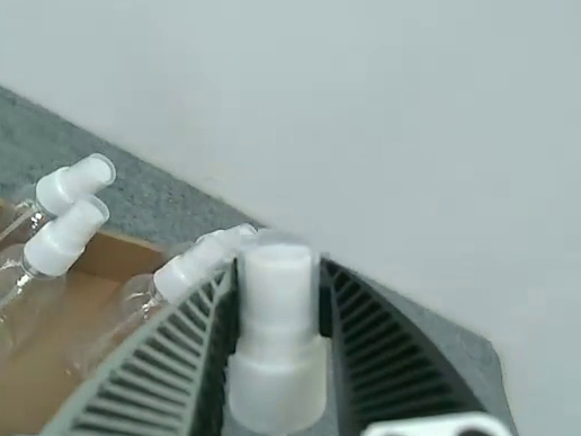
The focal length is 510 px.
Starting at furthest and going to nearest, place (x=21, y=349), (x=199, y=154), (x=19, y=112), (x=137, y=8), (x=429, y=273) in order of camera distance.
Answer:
(x=429, y=273) > (x=199, y=154) > (x=19, y=112) > (x=137, y=8) > (x=21, y=349)

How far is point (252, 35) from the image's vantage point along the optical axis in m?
0.43

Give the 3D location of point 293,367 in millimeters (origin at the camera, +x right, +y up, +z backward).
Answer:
(1, -37, -125)

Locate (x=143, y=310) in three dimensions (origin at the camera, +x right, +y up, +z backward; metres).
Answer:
(-0.086, -0.054, -0.303)

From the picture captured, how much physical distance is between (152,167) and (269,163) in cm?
12.0

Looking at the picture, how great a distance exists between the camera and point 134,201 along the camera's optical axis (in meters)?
0.49

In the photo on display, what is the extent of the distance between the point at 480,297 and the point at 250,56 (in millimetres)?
479

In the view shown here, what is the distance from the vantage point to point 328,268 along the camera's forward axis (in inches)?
5.04

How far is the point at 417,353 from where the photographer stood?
9.4cm

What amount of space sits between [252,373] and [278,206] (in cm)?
44.7

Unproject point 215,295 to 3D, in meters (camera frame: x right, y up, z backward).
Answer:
(-0.017, -0.018, -0.118)

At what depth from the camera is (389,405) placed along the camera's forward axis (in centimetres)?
8.6

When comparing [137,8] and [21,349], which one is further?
[137,8]

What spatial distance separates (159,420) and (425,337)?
51 millimetres

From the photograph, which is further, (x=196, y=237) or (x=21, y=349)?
(x=196, y=237)

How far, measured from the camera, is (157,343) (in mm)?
101

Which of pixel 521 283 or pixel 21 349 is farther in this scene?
pixel 521 283

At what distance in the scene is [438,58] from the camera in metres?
0.45

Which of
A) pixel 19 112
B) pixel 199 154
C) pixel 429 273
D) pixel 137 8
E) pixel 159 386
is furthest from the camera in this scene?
pixel 429 273

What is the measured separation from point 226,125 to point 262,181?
7.9cm

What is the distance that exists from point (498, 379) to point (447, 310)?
144 mm

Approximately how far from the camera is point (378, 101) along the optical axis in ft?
1.57

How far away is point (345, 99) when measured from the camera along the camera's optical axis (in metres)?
0.47
